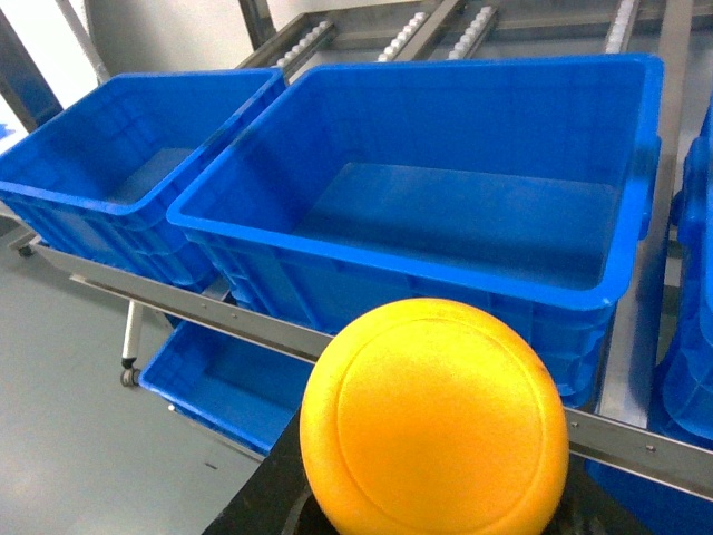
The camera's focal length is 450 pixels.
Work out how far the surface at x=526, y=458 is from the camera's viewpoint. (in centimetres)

6.2 centimetres

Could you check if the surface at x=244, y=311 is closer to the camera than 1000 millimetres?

Yes

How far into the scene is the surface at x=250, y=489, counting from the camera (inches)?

2.5 inches

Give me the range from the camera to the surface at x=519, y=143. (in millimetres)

555 millimetres

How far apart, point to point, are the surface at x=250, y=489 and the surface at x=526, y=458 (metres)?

0.040 metres

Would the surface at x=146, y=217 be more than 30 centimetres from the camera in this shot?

Yes

